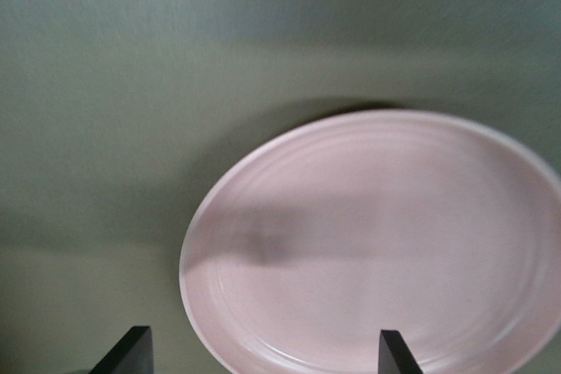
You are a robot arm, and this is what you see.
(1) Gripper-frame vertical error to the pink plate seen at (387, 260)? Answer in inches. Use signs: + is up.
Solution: 1.1
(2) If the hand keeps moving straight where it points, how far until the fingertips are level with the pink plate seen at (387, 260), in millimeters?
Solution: 50
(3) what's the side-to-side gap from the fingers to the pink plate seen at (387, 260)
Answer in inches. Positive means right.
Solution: 2.5
